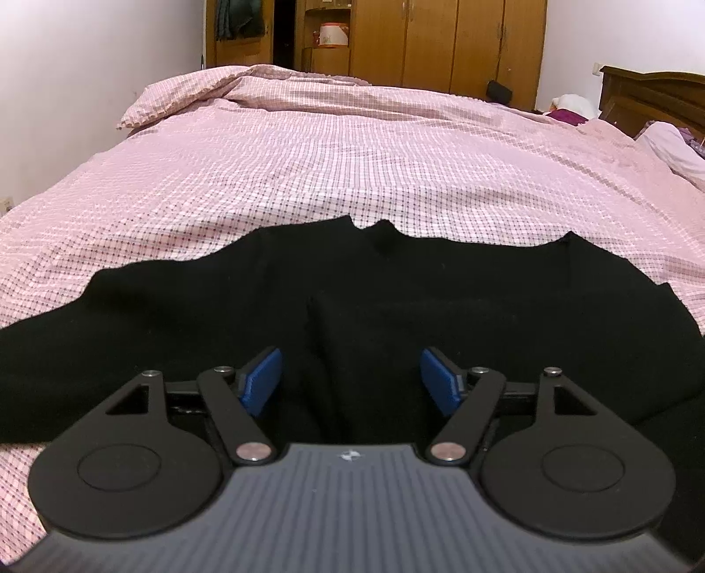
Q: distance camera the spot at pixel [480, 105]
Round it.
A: about 37 in
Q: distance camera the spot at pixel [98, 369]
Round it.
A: about 6 in
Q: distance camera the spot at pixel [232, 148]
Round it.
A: about 19 in
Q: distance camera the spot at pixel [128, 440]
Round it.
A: about 2 in
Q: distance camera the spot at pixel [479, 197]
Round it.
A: about 14 in
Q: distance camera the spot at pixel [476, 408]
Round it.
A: about 3 in
